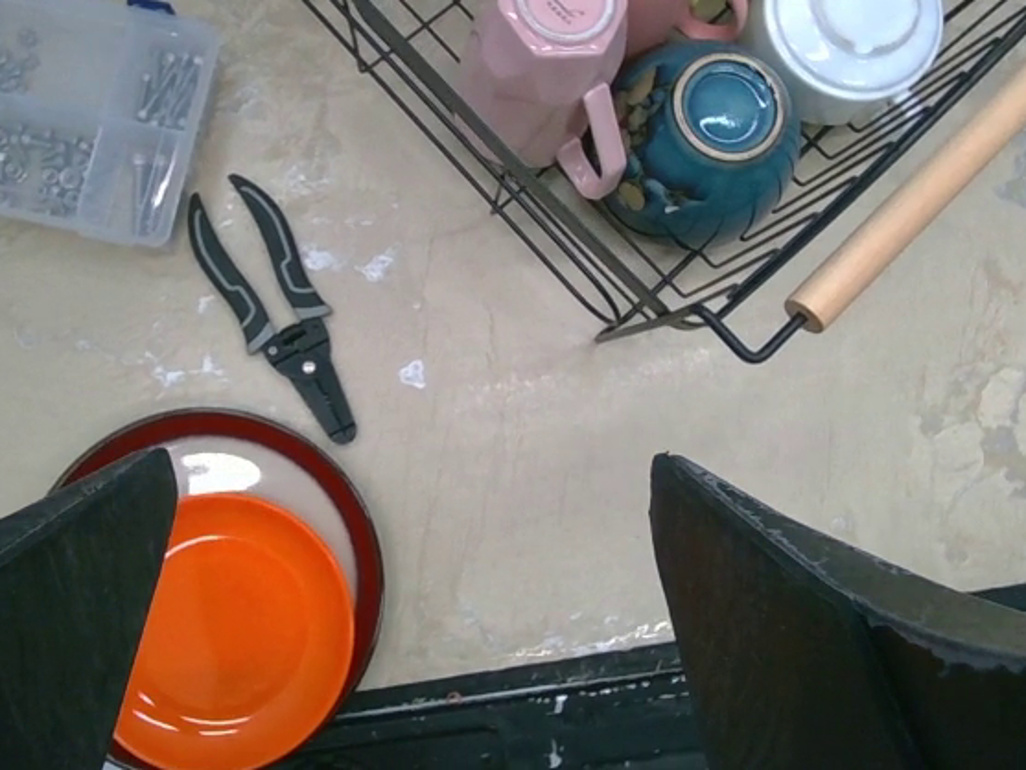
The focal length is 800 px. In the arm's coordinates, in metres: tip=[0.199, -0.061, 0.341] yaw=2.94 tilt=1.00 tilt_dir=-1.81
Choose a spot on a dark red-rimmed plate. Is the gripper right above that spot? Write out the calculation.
Dark red-rimmed plate: pixel (181, 424)
Going straight down, the gripper lands at: (405, 462)
Offset right in the image ≈ -0.129 m
Offset up in the image ≈ 0.021 m
Image right, in the arm's axes = (cos(yaw), sin(yaw)) = (cos(2.94), sin(2.94)) = (-0.980, 0.200)
Image up, in the arm's axes = (-sin(yaw), cos(yaw)) = (-0.200, -0.980)
Move = offset right × image right + offset up × image up = -0.129 × (-0.980, 0.200) + 0.021 × (-0.200, -0.980) = (0.122, -0.046) m
New position = tip + move = (0.199, -0.061) + (0.122, -0.046) = (0.321, -0.107) m
Distance to move = √(0.122² + (-0.046)²) = 0.130 m
Lined up (within 0.02 m)? 0.130 ≥ 0.02, so no
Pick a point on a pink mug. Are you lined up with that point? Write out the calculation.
Pink mug: pixel (544, 46)
Going straight down, the gripper lands at: (405, 462)
Offset right in the image ≈ 0.062 m
Offset up in the image ≈ 0.191 m
Image right, in the arm's axes = (cos(yaw), sin(yaw)) = (cos(2.94), sin(2.94)) = (-0.980, 0.200)
Image up, in the arm's axes = (-sin(yaw), cos(yaw)) = (-0.200, -0.980)
Move = offset right × image right + offset up × image up = 0.062 × (-0.980, 0.200) + 0.191 × (-0.200, -0.980) = (-0.099, -0.175) m
New position = tip + move = (0.199, -0.061) + (-0.099, -0.175) = (0.100, -0.236) m
Distance to move = √((-0.099)² + (-0.175)²) = 0.201 m
Lined up (within 0.02 m)? 0.201 ≥ 0.02, so no
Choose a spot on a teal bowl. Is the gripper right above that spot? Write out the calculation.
Teal bowl: pixel (706, 115)
Going straight down, the gripper lands at: (405, 462)
Offset right in the image ≈ 0.156 m
Offset up in the image ≈ 0.181 m
Image right, in the arm's axes = (cos(yaw), sin(yaw)) = (cos(2.94), sin(2.94)) = (-0.980, 0.200)
Image up, in the arm's axes = (-sin(yaw), cos(yaw)) = (-0.200, -0.980)
Move = offset right × image right + offset up × image up = 0.156 × (-0.980, 0.200) + 0.181 × (-0.200, -0.980) = (-0.189, -0.146) m
New position = tip + move = (0.199, -0.061) + (-0.189, -0.146) = (0.010, -0.207) m
Distance to move = √((-0.189)² + (-0.146)²) = 0.239 m
Lined up (within 0.02 m)? 0.239 ≥ 0.02, so no
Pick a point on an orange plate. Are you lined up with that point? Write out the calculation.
Orange plate: pixel (245, 643)
Going straight down, the gripper lands at: (405, 462)
Offset right in the image ≈ -0.090 m
Offset up in the image ≈ -0.101 m
Image right, in the arm's axes = (cos(yaw), sin(yaw)) = (cos(2.94), sin(2.94)) = (-0.980, 0.200)
Image up, in the arm's axes = (-sin(yaw), cos(yaw)) = (-0.200, -0.980)
Move = offset right × image right + offset up × image up = -0.090 × (-0.980, 0.200) + (-0.101) × (-0.200, -0.980) = (0.108, 0.081) m
New position = tip + move = (0.199, -0.061) + (0.108, 0.081) = (0.307, 0.020) m
Distance to move = √(0.108² + 0.081²) = 0.135 m
Lined up (within 0.02 m)? 0.135 ≥ 0.02, so no
